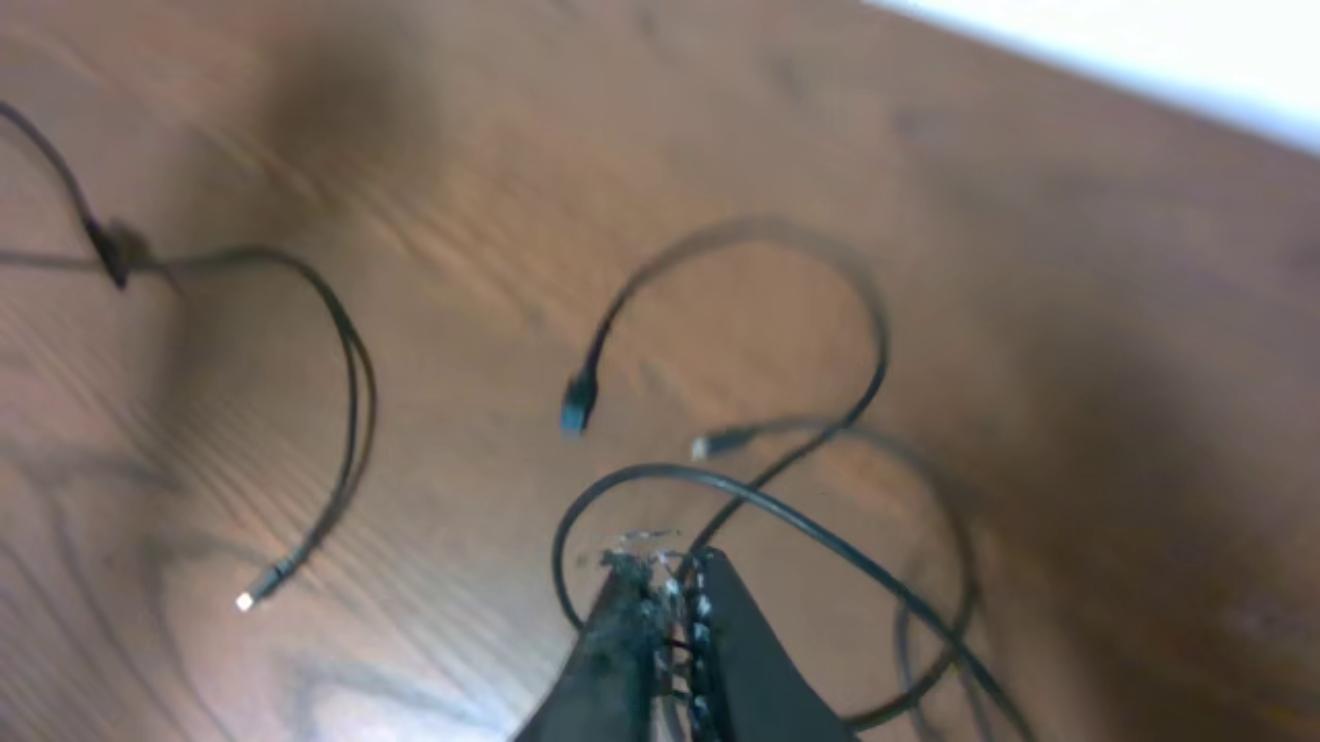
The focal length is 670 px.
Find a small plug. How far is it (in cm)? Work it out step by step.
Pixel: (580, 394)
Endpoints: (567, 434), (589, 369)
Apparent size = √((589 − 567)² + (434 − 369)²) = 69 px
Real size ≈ 3.8 cm
Distance = focal length × real size ÷ apparent size = 670 × 3.8 ÷ 69 = 36.9 cm
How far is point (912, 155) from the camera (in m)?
0.419
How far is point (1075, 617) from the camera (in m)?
0.311
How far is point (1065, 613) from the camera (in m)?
0.312
